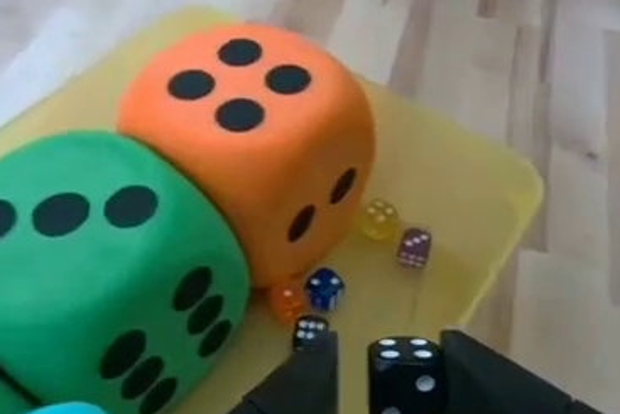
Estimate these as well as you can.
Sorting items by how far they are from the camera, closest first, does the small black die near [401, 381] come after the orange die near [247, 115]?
No.

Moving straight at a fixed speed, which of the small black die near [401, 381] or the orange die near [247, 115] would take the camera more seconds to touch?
The orange die.

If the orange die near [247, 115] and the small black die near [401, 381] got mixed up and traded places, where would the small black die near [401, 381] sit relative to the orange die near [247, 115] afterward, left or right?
Left.

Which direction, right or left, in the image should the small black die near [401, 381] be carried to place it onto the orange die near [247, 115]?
Left.

